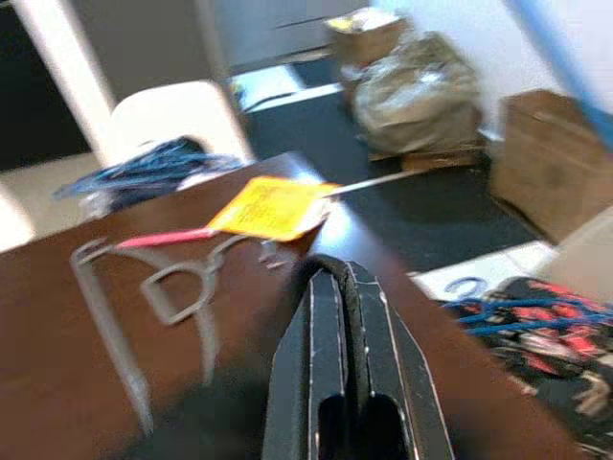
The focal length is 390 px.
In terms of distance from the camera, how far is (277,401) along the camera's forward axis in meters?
0.065

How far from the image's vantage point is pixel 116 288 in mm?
429

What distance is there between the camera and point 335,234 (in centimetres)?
45.5

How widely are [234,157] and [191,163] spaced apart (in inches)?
3.86

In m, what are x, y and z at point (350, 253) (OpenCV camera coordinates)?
(0.044, 0.026, 0.426)

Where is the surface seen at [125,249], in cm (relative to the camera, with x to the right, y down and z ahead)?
(-23.0, 2.5, 48.4)

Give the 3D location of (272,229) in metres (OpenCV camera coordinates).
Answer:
(-0.045, 0.000, 0.472)

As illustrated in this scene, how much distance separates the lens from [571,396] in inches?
16.19

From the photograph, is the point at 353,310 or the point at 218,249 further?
the point at 218,249

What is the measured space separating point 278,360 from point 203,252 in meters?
0.408

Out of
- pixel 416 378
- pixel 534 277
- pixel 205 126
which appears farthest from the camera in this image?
pixel 205 126

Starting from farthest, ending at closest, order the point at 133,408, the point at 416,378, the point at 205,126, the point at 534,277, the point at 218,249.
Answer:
the point at 205,126 > the point at 534,277 > the point at 218,249 > the point at 133,408 > the point at 416,378

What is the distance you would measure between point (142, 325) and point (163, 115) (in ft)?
2.220

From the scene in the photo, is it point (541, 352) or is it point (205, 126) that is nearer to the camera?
point (541, 352)

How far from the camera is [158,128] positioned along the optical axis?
36.12 inches

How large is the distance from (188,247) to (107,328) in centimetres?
12.8

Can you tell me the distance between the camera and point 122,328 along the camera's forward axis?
1.257 feet

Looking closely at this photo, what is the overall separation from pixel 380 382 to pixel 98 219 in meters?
0.583

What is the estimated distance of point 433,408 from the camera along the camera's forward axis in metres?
0.065

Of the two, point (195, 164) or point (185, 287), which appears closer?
point (185, 287)

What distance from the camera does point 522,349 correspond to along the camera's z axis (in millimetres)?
483

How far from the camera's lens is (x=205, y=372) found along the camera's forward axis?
13.00 inches

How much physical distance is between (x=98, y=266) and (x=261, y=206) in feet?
0.697
